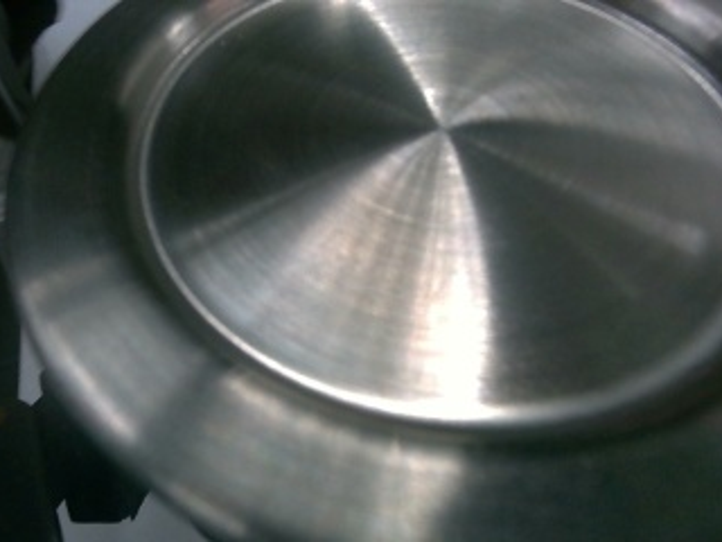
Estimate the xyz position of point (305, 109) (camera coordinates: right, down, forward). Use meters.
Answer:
(-0.015, -0.043, 0.130)

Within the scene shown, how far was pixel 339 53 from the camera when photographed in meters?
0.147

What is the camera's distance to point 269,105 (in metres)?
0.130

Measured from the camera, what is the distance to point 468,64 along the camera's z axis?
148mm

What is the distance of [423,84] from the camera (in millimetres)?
140

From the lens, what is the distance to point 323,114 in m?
0.129

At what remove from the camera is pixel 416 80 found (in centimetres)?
14.1

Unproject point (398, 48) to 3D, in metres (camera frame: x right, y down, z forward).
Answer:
(0.011, -0.068, 0.149)

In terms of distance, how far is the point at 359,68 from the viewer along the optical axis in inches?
5.64

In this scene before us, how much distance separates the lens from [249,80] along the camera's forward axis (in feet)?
0.447

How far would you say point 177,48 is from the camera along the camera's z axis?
13.9 centimetres
